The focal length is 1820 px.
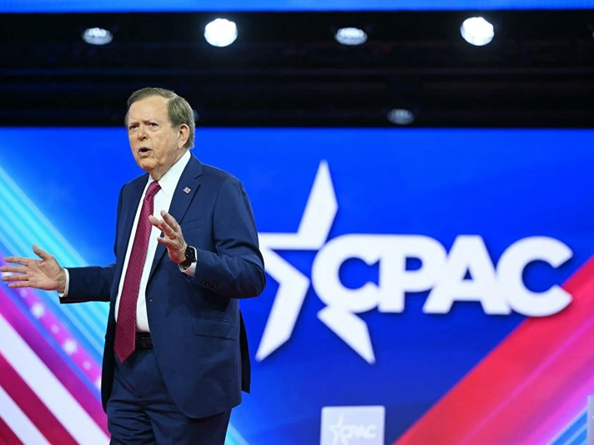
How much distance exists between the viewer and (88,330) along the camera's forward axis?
32.9 ft

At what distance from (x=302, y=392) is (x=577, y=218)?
179 centimetres

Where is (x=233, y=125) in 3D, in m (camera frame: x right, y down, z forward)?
(-0.36, -0.55, 10.26)

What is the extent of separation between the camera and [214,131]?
10252 millimetres

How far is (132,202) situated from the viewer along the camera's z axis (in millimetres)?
5647

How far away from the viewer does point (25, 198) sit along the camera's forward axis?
10.3 metres

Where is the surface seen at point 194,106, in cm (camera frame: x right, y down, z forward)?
(-58, -66, 1032)

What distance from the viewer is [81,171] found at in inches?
405

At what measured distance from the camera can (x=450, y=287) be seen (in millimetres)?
9942

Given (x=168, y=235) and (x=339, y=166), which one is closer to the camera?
(x=168, y=235)

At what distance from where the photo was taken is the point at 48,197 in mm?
10296

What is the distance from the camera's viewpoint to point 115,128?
10310 mm

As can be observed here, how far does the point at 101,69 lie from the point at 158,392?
5446 mm

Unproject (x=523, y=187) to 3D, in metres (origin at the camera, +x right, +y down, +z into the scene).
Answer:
(1.25, -0.20, 10.06)

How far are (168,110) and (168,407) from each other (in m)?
0.94

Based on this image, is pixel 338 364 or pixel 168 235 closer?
pixel 168 235

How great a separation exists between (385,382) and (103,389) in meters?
4.67

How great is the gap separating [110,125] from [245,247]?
5258mm

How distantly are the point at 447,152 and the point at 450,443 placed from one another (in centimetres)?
162

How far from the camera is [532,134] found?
10103mm
